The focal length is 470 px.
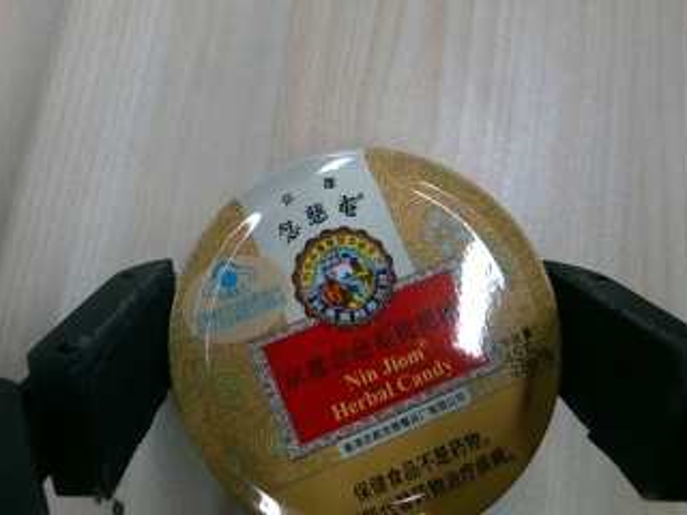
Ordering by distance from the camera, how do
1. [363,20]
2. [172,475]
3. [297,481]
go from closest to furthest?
[297,481]
[172,475]
[363,20]

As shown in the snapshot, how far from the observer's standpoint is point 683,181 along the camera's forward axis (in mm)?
122

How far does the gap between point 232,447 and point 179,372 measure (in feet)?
0.046

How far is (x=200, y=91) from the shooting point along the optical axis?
0.366 ft

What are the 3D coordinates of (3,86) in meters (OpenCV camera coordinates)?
(-0.083, -0.042, 0.106)

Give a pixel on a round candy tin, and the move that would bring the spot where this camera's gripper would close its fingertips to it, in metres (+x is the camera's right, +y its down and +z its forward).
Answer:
(363, 335), offset (0.000, 0.005, -0.042)

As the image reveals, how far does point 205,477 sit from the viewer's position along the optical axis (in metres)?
0.098

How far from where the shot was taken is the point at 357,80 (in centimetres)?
11.7

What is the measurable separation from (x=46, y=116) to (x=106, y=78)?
0.056ft

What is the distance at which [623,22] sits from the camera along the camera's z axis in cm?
12.7

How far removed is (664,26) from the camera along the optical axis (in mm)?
128

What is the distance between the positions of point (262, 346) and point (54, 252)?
2.54 inches

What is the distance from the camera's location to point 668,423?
0.066 m

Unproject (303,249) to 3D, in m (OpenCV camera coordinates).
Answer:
(-0.006, -0.001, 0.072)

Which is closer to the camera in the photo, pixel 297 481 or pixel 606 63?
pixel 297 481

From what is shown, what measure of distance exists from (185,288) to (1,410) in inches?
1.13

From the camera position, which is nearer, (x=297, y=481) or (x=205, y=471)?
(x=297, y=481)

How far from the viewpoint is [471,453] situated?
7.1 cm
